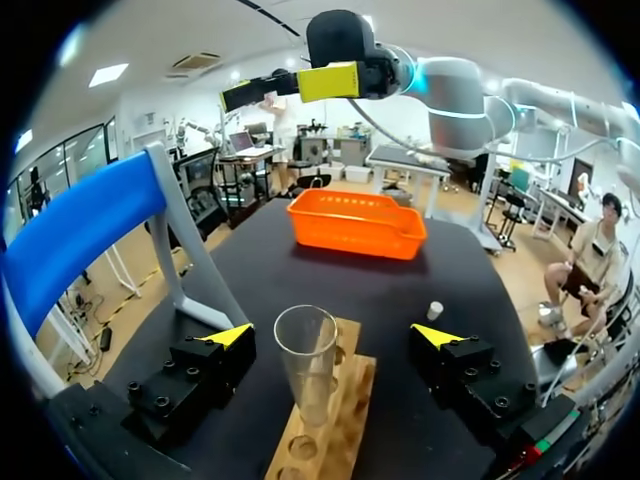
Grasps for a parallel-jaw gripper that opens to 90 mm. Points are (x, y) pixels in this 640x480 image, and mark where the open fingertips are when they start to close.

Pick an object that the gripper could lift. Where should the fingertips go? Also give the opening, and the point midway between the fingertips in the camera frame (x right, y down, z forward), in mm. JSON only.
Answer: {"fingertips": [[421, 308], [443, 320]], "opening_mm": 42, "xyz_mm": [168, 106, 309]}

